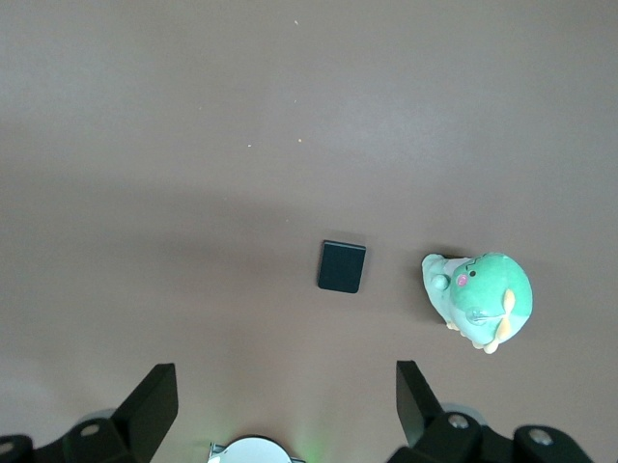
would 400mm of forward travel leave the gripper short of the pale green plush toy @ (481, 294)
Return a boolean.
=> false
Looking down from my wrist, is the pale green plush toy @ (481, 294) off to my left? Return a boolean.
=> false
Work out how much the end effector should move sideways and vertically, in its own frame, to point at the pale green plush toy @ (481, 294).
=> right 230mm and down 55mm
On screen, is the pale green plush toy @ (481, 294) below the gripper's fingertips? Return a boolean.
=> false
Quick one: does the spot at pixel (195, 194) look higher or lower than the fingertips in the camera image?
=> higher
